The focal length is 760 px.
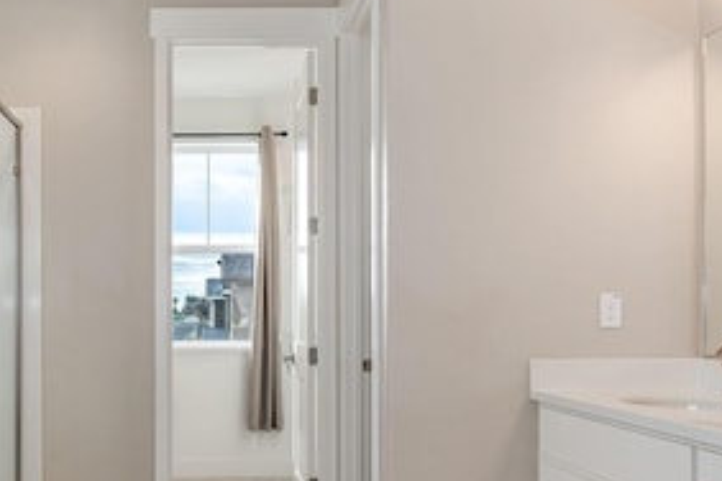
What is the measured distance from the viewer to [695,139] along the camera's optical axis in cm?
268

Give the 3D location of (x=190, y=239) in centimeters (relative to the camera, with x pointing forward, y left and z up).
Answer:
(528, 123, 0)

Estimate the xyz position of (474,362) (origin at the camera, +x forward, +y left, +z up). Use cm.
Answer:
(248, -35, -40)

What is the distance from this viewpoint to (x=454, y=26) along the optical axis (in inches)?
102

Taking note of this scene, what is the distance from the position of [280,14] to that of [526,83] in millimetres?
1314

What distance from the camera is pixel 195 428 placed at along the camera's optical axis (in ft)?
16.4

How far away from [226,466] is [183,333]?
98cm

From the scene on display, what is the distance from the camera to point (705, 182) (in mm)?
2653

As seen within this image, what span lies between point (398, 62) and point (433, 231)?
0.55 m

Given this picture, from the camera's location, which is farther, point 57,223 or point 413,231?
point 57,223

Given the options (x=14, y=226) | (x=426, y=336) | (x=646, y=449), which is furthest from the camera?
(x=14, y=226)

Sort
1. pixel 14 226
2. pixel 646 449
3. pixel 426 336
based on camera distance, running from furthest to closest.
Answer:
1. pixel 14 226
2. pixel 426 336
3. pixel 646 449

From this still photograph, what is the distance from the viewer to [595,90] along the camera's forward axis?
8.67 feet

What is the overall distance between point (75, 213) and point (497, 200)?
1838mm

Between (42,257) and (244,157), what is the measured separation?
2.34 metres

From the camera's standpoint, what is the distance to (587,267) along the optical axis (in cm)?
258

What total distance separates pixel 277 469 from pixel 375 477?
103 inches

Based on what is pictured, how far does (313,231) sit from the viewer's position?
3463 millimetres

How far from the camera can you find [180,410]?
4.99m

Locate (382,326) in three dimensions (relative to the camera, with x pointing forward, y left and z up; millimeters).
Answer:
(2492, -59, -286)

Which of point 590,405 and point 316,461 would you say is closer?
point 590,405

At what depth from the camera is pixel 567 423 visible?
228 centimetres

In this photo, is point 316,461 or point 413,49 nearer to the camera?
point 413,49
